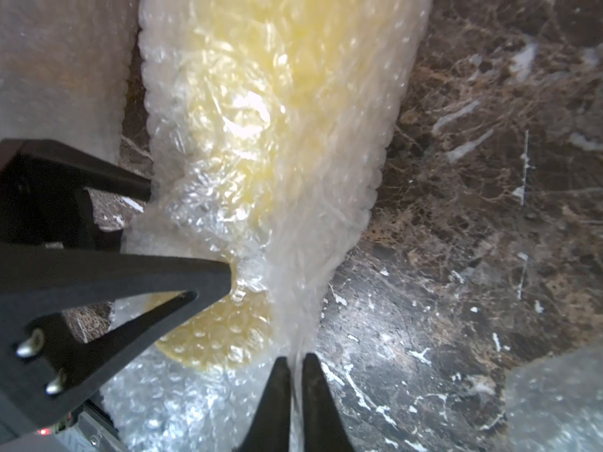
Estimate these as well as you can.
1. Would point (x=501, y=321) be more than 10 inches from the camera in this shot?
No.
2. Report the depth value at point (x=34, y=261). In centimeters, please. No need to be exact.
About 7 centimeters.
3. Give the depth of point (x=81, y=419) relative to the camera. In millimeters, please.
About 274 millimeters.
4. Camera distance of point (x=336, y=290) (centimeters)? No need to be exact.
About 17 centimeters.
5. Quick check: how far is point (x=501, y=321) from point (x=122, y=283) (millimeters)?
About 185 millimeters.
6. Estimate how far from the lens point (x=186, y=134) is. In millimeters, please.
About 106 millimeters.
